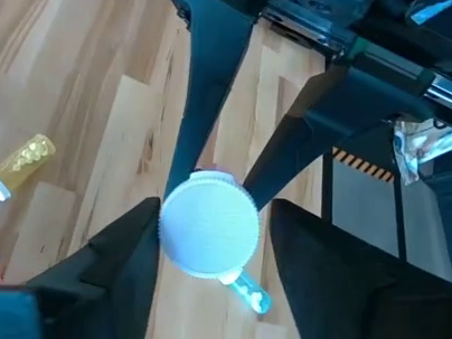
To bring the white cap located at column 210, row 213 toward the yellow bottle located at column 1, row 181, should the gripper drag it leftward in the image? -> yes
To nest the yellow bottle located at column 1, row 181 onto the white cap located at column 210, row 213, which horizontal direction must the yellow bottle located at column 1, row 181 move as the camera sees it: left or right? -> right
